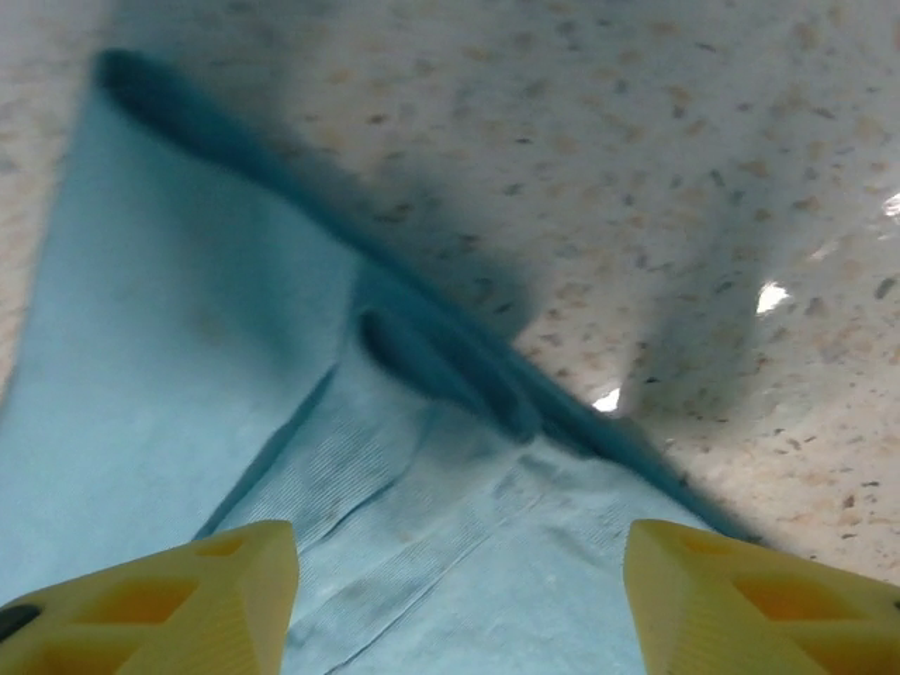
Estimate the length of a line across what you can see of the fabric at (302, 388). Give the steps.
True size ≈ 14.5 cm
Edge pixels: (29, 318), (680, 485)
Size in the image = √((680 − 29)² + (485 − 318)²) = 672 px
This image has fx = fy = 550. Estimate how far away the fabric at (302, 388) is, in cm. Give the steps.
Depth = focal length × true size ÷ size in the image = 550 × 14.5 ÷ 672 = 11.9 cm
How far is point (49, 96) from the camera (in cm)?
9.7
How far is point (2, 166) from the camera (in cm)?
10.6
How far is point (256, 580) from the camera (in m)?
0.077
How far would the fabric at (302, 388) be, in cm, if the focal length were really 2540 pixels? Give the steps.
Depth = focal length × true size ÷ size in the image = 2540 × 14.5 ÷ 672 = 54.8 cm
